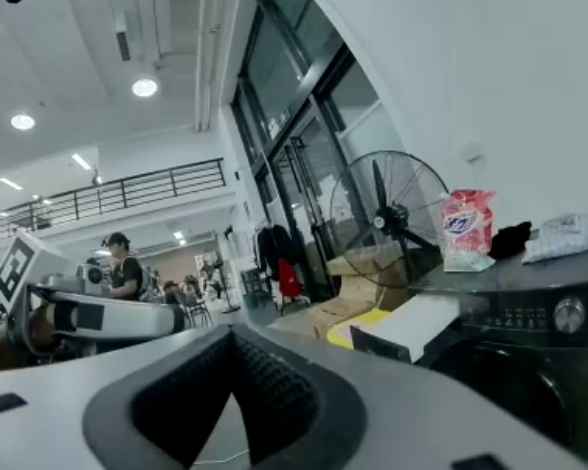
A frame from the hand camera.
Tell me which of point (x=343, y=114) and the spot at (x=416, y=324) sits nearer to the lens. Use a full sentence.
Of the two, point (x=343, y=114) and the spot at (x=416, y=324), the one nearest the camera is the spot at (x=416, y=324).
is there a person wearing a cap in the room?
yes, someone in a dark cap is standing over on the left.
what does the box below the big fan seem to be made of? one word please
cardboard
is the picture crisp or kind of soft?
it's kind of soft, with fine details looking a bit blurry.
